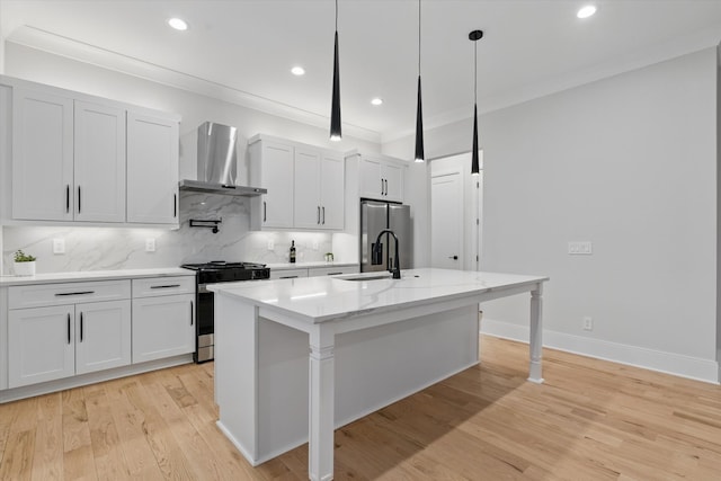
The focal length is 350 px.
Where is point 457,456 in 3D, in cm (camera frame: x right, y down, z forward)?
(52, 115, 185)

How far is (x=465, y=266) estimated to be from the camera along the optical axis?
5.86 metres

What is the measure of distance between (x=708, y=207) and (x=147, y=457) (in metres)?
4.32

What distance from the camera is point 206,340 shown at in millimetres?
3322

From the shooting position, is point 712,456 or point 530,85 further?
point 530,85

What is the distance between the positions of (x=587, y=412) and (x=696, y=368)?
1387 millimetres

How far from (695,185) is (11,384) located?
17.9ft

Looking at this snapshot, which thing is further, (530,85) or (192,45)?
(530,85)

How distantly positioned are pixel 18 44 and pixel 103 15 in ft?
2.99

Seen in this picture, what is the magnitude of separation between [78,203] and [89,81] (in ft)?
3.92

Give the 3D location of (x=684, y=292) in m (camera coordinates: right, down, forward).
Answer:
(2.75, 0.44, 2.96)

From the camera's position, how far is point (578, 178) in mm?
3564

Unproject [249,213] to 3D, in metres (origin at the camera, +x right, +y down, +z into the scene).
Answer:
(-1.35, -0.33, 4.25)

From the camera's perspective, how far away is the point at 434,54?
3217 mm

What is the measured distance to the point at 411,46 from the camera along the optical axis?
3092 millimetres

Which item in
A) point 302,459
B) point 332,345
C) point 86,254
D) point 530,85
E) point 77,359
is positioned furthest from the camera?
point 530,85

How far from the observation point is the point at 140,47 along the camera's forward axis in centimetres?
307

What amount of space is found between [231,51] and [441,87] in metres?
2.20

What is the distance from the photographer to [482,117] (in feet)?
14.2

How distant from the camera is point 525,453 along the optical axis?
1.88 m

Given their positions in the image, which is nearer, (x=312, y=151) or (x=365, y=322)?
(x=365, y=322)

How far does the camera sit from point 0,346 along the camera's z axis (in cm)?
241

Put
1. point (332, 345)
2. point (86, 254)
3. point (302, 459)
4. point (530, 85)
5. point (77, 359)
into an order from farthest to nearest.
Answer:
point (530, 85) → point (86, 254) → point (77, 359) → point (302, 459) → point (332, 345)
